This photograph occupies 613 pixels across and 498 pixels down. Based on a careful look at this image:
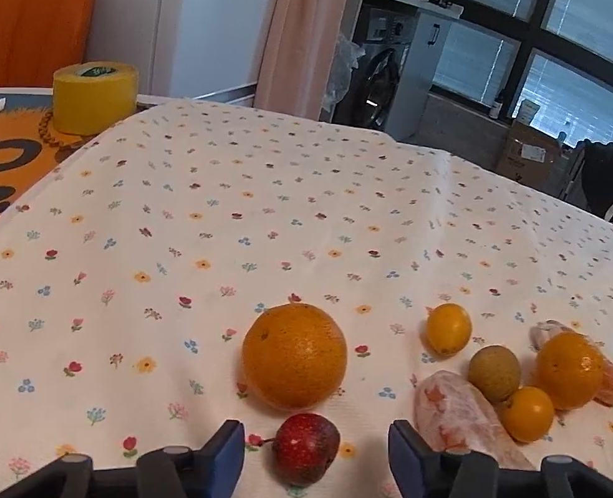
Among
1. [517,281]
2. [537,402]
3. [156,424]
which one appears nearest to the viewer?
[156,424]

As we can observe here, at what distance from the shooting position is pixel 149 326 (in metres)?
0.180

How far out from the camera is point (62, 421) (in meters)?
0.148

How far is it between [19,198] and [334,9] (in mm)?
1088

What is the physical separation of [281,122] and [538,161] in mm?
2169

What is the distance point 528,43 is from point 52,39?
8.152 ft

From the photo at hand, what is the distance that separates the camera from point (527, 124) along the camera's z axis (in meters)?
2.295

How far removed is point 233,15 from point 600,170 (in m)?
0.972

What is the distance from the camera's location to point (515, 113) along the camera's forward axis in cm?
250.9

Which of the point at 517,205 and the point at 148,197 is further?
the point at 517,205

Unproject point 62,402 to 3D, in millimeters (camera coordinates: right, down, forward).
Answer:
(-95, 56, 154)

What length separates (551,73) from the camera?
233.3cm

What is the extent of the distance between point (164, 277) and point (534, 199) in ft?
1.321

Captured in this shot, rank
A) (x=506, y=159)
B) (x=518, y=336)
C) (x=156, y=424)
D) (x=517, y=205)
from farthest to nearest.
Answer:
(x=506, y=159), (x=517, y=205), (x=518, y=336), (x=156, y=424)

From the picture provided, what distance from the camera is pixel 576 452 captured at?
18.5 cm

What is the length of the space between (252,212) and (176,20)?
0.668 metres

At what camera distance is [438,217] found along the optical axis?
34.5cm

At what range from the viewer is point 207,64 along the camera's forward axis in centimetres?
92.6

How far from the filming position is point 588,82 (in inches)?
87.90

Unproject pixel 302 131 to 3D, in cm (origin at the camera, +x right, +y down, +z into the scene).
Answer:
(-0.5, -11.6, 44.8)

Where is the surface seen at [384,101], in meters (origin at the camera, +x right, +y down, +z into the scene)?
(0.335, -0.660, 1.963)

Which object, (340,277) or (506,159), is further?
(506,159)

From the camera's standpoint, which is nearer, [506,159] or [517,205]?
[517,205]
